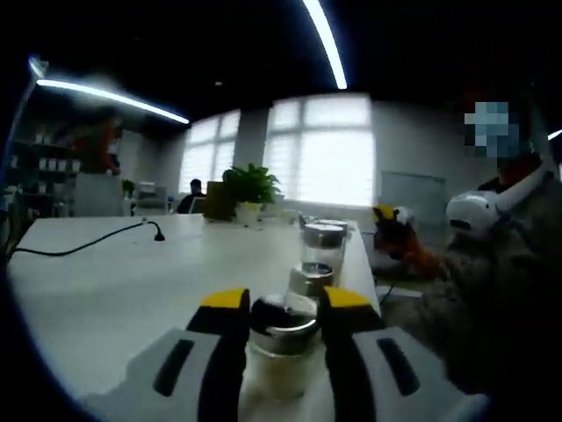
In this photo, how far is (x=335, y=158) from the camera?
2.540 metres

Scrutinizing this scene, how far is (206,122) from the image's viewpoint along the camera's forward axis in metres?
3.611

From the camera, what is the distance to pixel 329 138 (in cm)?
256.7

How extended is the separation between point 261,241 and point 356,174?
2133 millimetres

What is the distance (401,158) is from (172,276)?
272.7cm

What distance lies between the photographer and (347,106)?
8.004ft

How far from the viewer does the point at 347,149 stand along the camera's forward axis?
8.088ft

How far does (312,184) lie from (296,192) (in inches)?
10.63

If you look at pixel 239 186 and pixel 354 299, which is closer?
pixel 354 299

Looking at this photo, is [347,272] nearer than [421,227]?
Yes

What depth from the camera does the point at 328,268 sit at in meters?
0.179

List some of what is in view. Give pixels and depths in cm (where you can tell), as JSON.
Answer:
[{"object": "seasoning bottle", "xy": [282, 341], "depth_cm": 8.9}, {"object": "white table", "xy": [105, 290]}]

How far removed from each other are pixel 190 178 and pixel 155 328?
4.222 m

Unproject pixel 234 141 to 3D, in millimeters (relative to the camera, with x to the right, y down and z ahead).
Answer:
(-998, -1272, 3263)

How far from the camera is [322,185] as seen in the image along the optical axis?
261.4cm

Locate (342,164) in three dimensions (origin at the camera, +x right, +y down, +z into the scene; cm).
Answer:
(80.2, -62.4, 249.9)

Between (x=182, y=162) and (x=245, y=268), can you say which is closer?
(x=245, y=268)

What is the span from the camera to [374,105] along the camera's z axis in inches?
88.91
